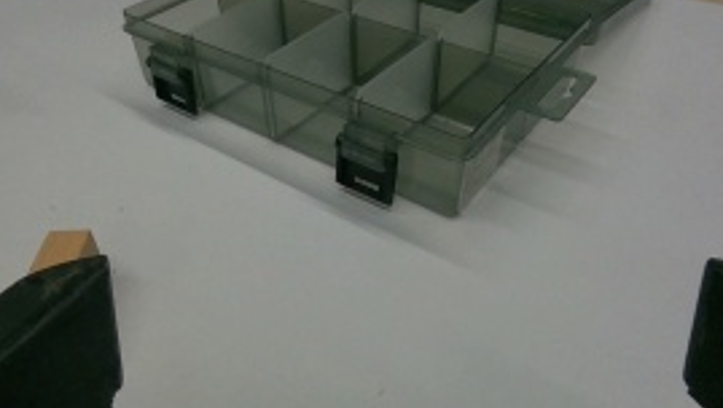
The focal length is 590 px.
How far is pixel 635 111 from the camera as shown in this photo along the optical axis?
300mm

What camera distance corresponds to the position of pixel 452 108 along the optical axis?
11.29 inches

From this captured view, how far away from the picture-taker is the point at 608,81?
32.1 cm

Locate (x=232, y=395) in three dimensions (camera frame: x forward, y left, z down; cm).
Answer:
(17.9, 4.0, 6.0)

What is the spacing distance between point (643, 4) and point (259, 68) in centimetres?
27.3

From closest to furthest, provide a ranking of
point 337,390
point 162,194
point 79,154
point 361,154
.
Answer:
point 337,390, point 361,154, point 162,194, point 79,154

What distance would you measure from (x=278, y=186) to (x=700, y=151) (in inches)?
7.65

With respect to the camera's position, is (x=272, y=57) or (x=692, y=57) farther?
(x=692, y=57)

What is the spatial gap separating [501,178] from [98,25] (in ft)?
0.921

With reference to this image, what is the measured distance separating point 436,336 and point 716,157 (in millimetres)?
169

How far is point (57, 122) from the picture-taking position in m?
0.295

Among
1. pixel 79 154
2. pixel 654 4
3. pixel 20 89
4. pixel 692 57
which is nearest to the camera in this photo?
pixel 79 154

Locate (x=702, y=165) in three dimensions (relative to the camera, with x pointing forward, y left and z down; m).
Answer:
(0.266, -0.153, -0.017)

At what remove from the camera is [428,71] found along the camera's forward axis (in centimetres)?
27.4

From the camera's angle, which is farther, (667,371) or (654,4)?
(654,4)

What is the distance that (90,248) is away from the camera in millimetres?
200

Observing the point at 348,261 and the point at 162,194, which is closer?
the point at 348,261

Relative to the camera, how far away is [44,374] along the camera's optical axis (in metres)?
0.065

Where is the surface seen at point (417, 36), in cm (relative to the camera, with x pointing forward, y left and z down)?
(27.5, -2.6, -7.7)

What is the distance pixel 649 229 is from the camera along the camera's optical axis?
0.235 m

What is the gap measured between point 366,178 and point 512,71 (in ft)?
0.261

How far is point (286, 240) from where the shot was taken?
23.1cm

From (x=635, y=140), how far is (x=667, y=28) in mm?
132
